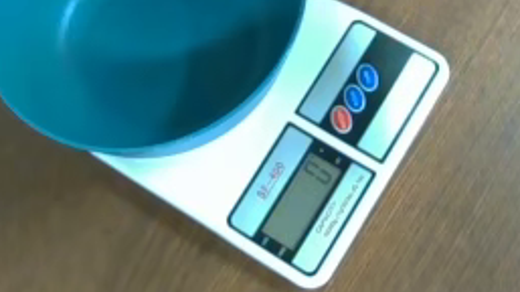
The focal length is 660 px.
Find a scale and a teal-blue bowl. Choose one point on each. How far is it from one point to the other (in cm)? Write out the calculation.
Scale: pixel (282, 183), depth ≈ 36.2 cm
Teal-blue bowl: pixel (142, 1), depth ≈ 39.2 cm
Difference across the image ≈ 13.2 cm
Depth difference = 39.2 - 36.2 = 3.0 cm
Total distance = sqrt(difference across the image^2 + depth difference^2) = sqrt(13.2^2 + 3.0^2) = 13.5 cm
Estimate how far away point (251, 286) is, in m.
0.37
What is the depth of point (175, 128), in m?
0.36
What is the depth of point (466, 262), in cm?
34.9
